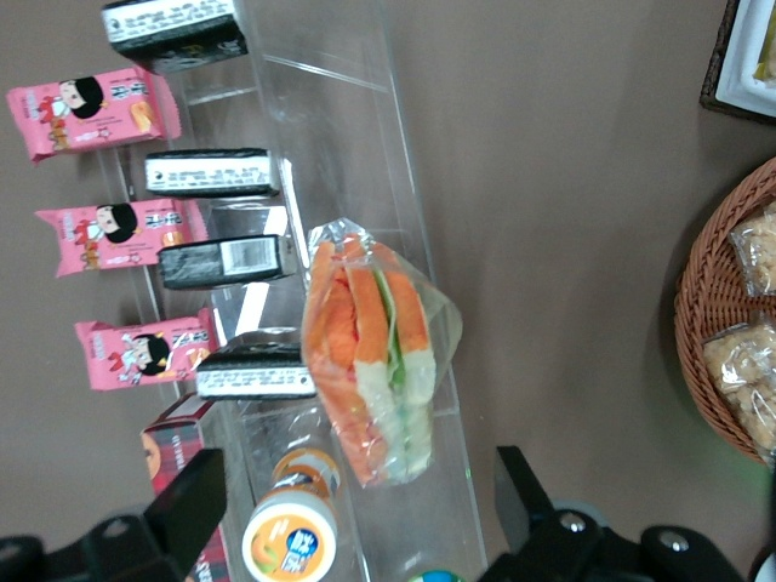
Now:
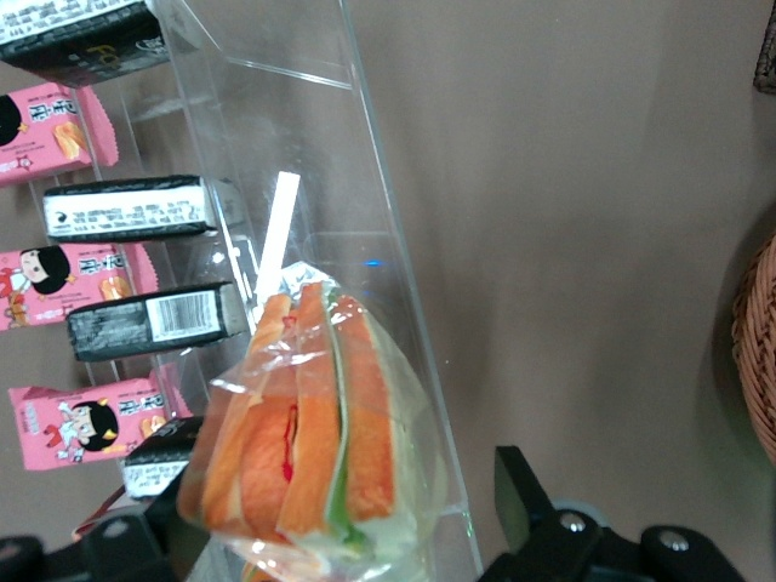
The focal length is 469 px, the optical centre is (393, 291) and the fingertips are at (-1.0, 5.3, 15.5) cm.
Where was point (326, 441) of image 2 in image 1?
[378, 321]
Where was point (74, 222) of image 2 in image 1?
[168, 180]
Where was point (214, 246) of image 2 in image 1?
[255, 210]
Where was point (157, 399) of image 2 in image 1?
[203, 334]
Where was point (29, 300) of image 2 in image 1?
[102, 247]
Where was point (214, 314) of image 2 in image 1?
[273, 255]
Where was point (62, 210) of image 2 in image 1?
[159, 170]
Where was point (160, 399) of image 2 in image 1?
[206, 335]
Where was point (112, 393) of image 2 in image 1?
[167, 328]
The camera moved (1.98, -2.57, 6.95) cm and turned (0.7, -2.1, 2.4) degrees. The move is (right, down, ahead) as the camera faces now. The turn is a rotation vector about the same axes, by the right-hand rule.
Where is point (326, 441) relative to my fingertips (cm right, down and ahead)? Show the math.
Same point in image 1: (378, 321)
Lens distortion: small
Without the rotation = (378, 321) rotated by (-0.7, 2.1, -2.4) degrees = (397, 327)
Shift in y = 327 - 441 = -114 px
Pixels from centre = 327 - 291 = 36 px
Depth = (focal length · move down - pixels from centre · move ahead) / shift = (469 · (-2.57) - 36 · 6.95) / (-114) = (-1205.33 - 250.2) / (-114) = -1455.53 / (-114) = 12.8 cm
Right of the camera = (x - centre x) · depth / focal length = (326 - 393) · 12.8 / 469 = -1.8 cm
Down from the camera = (y - centre y) · depth / focal length = (441 - 291) · 12.8 / 469 = 4.1 cm
Offset = (right, down, depth) - fingertips = (-1.8, 4.1, 12.8) - (-1.0, 5.3, 15.5) = (-0.8, -1.2, -2.7) cm
Between the fingers? maybe
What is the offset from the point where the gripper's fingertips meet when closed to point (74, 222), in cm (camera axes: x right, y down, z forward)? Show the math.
Same point in image 1: (168, 180)
Lens distortion: small
Without the rotation = (168, 180) rotated by (-0.7, 2.1, -2.4) degrees = (185, 197)
Shift in x = 185 - 74 = 111 px
Pixels from centre = 185 - 393 = -208 px
Depth = (focal length · move right - pixels from centre · move ahead) / shift = (469 · 1.98 - (-208) · 6.95) / 111 = (928.62 - (-1445.6)) / 111 = 2374.22 / 111 = 21.4 cm
Right of the camera ≈ -14.8 cm
Down from the camera ≈ -3.2 cm
Offset = (right, down, depth) - fingertips = (-14.8, -3.2, 21.4) - (-1.0, 5.3, 15.5) = (-13.8, -8.5, 5.9) cm
Between the fingers? no
